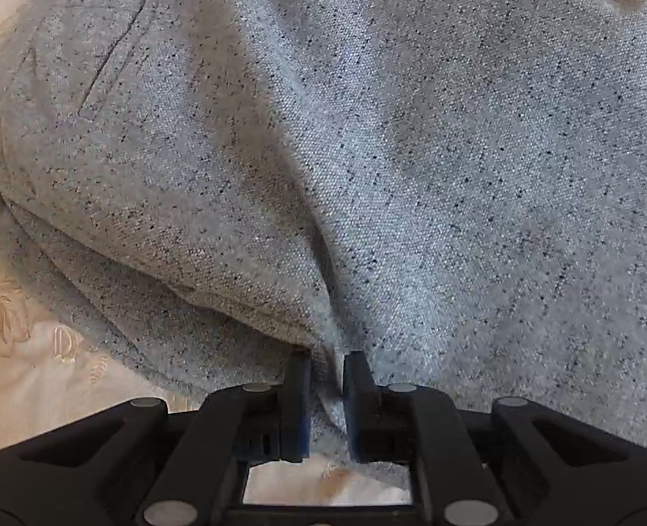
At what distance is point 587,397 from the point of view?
147mm

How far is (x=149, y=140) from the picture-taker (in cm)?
19.6

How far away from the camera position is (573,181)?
0.16 m

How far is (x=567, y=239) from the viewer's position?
0.16 metres

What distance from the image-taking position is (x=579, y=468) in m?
0.07

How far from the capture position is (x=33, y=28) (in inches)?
9.07

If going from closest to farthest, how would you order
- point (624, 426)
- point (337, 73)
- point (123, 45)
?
point (624, 426) < point (337, 73) < point (123, 45)

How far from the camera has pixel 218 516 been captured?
62 millimetres

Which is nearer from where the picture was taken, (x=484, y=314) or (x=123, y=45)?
(x=484, y=314)

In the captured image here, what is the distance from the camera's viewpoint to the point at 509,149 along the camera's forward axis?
0.541 feet

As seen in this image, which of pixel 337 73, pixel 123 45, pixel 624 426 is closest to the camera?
pixel 624 426

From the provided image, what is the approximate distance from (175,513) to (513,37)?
180 millimetres

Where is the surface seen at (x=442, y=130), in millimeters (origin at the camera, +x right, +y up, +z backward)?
(41, 46, -169)

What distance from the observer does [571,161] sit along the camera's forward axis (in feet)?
0.54

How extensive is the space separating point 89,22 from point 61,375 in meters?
0.18

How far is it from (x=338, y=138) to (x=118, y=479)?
0.13 m

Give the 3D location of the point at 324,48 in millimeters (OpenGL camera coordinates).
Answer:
(0, 81, -181)

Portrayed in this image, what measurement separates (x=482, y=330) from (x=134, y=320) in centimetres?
13.3

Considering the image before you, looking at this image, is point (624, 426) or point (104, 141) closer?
point (624, 426)

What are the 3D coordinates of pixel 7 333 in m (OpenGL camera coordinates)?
(-0.165, -0.038, -0.228)

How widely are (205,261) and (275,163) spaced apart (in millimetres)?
41

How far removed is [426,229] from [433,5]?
0.09 metres

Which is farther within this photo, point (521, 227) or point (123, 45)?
point (123, 45)
